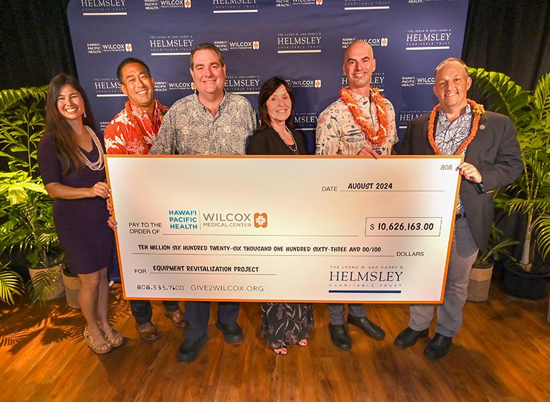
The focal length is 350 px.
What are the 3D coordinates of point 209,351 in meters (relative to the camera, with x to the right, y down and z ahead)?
(-0.45, 1.03, 2.42)

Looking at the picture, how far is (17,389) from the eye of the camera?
2127 mm

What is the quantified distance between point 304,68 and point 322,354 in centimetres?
220

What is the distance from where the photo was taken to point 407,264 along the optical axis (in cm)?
204

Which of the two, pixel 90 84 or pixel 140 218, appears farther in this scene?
pixel 90 84

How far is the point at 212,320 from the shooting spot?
9.16 feet

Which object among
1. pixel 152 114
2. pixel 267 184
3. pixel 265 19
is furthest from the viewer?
pixel 265 19

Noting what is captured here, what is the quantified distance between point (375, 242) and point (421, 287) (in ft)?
1.38

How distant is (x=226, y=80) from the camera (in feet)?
9.72

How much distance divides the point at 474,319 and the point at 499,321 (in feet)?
0.58

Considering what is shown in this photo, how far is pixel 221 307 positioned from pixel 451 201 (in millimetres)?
1671

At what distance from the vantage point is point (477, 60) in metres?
3.01

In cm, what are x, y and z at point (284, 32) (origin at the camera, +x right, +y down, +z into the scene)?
(7, -135, 284)

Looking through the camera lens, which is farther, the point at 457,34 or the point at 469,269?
the point at 457,34

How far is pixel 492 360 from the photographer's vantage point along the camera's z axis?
2.32 metres

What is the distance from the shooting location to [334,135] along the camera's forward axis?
2.17m

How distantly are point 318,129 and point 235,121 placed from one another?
0.52 m

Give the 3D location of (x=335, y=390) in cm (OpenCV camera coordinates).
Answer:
(36, 112, 209)

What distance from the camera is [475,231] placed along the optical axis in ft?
6.80

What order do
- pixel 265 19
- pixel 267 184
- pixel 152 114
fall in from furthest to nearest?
pixel 265 19 > pixel 152 114 > pixel 267 184

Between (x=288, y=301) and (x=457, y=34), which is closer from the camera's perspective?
(x=288, y=301)

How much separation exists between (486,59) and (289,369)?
2.95 metres

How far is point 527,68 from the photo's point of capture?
3004 mm
